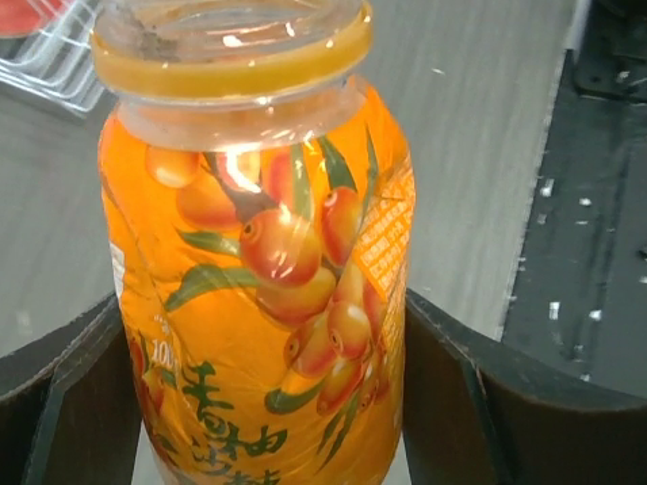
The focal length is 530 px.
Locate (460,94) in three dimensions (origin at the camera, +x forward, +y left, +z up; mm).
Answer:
(457, -116, 126)

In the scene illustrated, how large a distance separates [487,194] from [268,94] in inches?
14.89

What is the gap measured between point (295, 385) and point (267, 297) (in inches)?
0.73

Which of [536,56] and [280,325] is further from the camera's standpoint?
[536,56]

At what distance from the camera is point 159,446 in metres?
0.108

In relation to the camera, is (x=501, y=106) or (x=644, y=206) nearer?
(x=644, y=206)

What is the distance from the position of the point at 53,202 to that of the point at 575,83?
18.33 inches

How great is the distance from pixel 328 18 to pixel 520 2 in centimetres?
47.3

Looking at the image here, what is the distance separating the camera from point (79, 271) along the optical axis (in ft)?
1.475

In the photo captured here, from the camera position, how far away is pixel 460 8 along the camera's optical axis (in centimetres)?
48.4

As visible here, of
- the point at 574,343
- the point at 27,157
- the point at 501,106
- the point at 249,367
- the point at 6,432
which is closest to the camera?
the point at 6,432

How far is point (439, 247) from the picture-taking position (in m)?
0.419

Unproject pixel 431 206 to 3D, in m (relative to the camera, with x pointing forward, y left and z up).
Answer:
(0.430, -0.085, 0.029)

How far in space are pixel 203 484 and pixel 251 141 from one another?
70 mm

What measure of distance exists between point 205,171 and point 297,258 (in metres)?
0.019

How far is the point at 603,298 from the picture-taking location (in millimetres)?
392

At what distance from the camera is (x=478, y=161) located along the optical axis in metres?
0.437

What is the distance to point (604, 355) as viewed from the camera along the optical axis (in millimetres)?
380

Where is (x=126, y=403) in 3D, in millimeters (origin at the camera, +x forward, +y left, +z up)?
(122, 46, -38)

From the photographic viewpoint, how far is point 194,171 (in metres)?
0.078

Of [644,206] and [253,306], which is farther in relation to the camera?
[644,206]

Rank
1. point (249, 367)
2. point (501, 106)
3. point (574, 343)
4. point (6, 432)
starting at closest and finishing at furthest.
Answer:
point (6, 432)
point (249, 367)
point (574, 343)
point (501, 106)

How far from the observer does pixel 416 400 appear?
12.5cm
